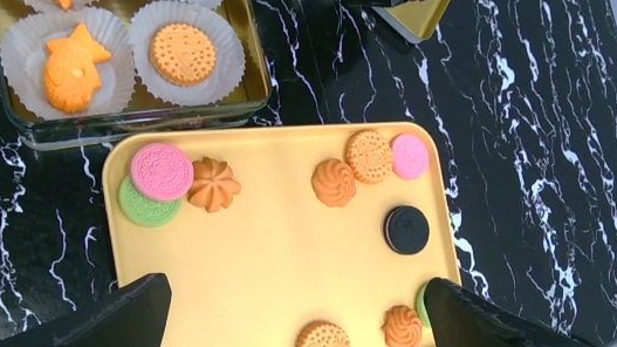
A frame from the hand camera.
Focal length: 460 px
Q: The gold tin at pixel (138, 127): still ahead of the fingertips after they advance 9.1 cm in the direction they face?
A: yes
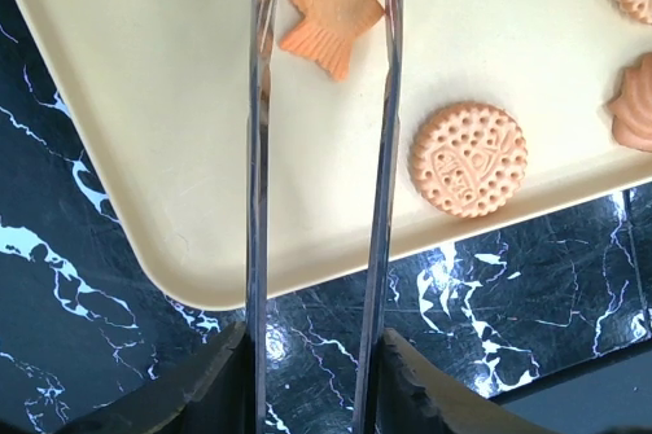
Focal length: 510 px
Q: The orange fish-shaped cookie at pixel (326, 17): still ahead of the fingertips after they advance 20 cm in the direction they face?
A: no
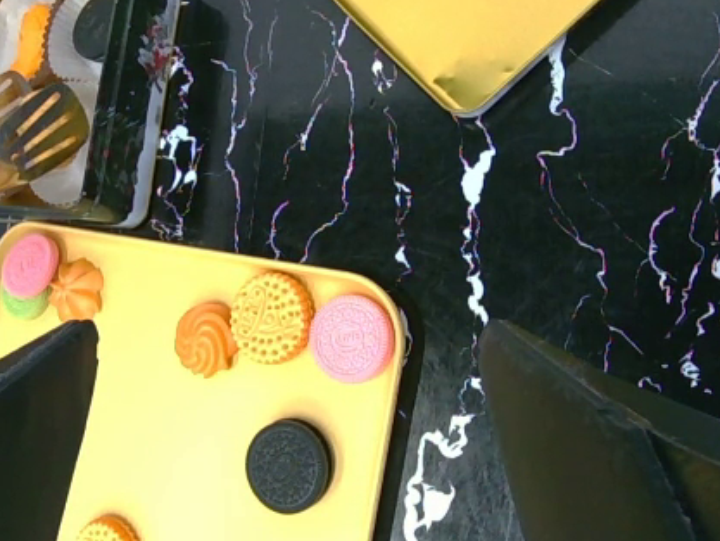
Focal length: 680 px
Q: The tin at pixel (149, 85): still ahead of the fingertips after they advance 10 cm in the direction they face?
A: yes
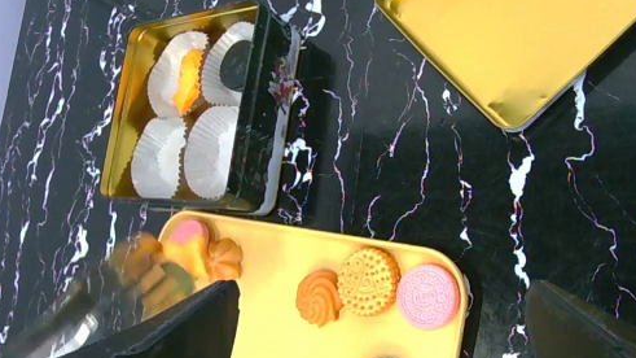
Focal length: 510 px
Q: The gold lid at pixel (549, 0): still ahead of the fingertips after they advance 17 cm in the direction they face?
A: yes
